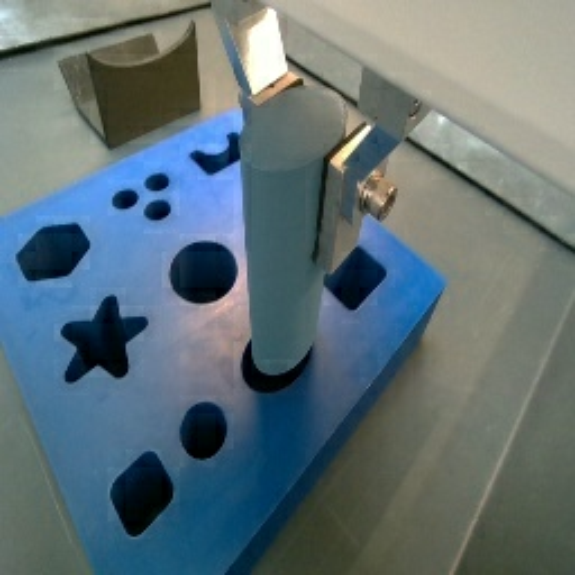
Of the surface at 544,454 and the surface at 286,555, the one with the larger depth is the surface at 544,454.
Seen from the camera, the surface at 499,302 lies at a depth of 306 mm.
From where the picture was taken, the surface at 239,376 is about 190 mm away.
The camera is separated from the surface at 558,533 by 208 mm.
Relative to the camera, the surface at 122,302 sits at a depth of 210 mm.
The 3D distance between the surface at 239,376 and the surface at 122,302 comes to 80 mm.
